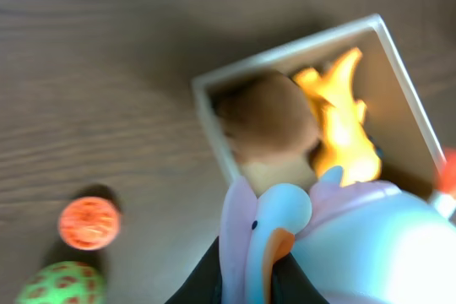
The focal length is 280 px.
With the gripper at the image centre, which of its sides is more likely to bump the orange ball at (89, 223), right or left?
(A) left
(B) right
A
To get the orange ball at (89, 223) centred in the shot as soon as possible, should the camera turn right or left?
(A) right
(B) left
B
